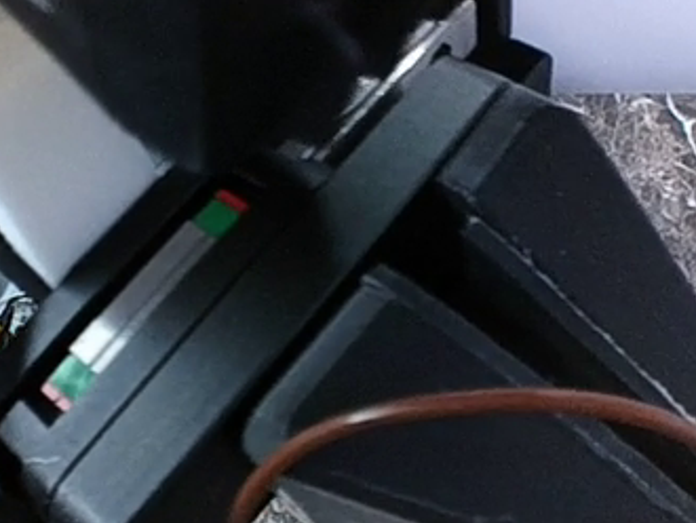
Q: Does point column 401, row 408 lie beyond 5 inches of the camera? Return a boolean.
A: False
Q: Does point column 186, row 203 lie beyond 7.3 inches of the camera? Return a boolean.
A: False
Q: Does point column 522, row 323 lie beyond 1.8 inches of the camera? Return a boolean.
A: True
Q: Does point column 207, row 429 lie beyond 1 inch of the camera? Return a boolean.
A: True
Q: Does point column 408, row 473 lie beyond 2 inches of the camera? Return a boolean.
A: True
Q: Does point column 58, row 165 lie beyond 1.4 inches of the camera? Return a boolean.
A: True
